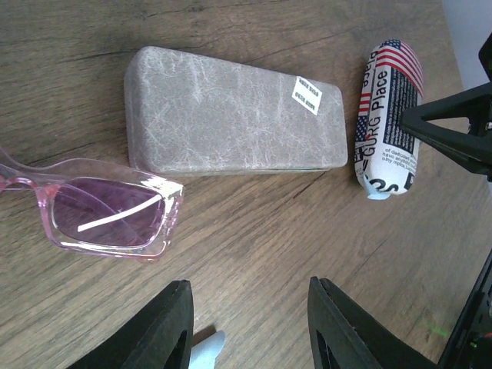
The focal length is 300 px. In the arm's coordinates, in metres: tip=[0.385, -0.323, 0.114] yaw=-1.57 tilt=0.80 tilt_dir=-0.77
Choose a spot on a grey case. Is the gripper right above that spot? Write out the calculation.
Grey case: at (205, 115)
Spot straight below the gripper: (150, 262)
Error right in the picture ~ 0.017 m
Error up in the picture ~ 0.082 m
Picture right, in the arm's axes = (cos(yaw), sin(yaw)) = (cos(-1.57), sin(-1.57)) = (0.001, -1.000)
Picture up, in the arm's axes = (-sin(yaw), cos(yaw)) = (1.000, 0.001)
Move = error right * picture right + error up * picture up = 0.017 * (0.001, -1.000) + 0.082 * (1.000, 0.001) = (0.082, -0.017) m
Goal = tip + move = (0.385, -0.323) + (0.082, -0.017) = (0.467, -0.340) m
Distance to move = sqrt(0.082**2 + (-0.017)**2) = 0.084 m
Lined up (within 0.02 m)? 0.084 >= 0.02, so no
